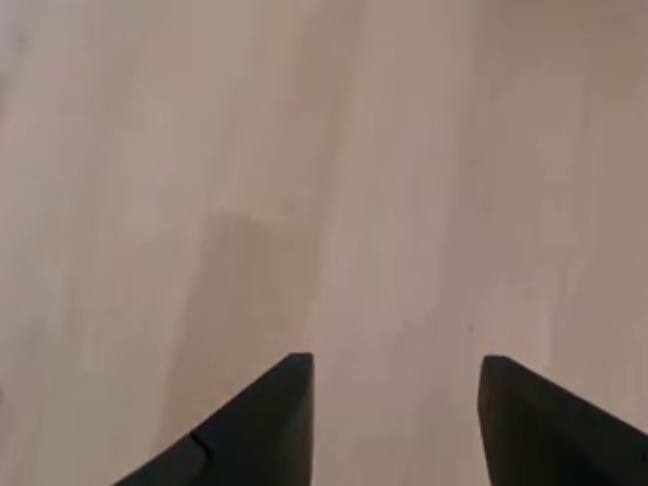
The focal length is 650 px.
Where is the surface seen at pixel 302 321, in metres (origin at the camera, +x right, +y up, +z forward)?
(-0.008, -0.031, 0.248)

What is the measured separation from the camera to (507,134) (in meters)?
0.266

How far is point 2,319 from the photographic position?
0.252m

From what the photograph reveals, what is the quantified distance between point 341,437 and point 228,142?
126 mm

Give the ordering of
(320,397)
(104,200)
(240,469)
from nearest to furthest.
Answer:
(240,469) → (320,397) → (104,200)

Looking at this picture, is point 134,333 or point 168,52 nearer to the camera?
point 134,333

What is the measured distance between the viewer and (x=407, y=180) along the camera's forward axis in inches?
10.33

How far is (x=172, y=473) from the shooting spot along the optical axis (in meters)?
0.065

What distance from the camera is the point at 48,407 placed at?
0.243 m

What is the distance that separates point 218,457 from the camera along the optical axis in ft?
0.223

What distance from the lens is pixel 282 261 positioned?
0.255m

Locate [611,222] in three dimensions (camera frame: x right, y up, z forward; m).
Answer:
(0.115, 0.008, 0.255)

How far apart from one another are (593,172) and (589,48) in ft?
0.183

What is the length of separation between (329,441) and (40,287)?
0.128 metres

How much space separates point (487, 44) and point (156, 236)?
160 millimetres

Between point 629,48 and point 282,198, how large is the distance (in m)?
0.161

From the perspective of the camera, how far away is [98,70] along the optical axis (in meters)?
0.280

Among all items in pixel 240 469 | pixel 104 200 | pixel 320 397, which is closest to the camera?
pixel 240 469

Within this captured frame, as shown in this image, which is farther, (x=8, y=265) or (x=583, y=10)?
(x=583, y=10)

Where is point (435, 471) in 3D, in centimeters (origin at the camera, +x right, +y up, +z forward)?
(4.1, -8.4, 23.2)

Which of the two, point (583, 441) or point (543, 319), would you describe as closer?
point (583, 441)

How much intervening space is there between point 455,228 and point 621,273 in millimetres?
67

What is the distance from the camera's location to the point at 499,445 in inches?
3.67
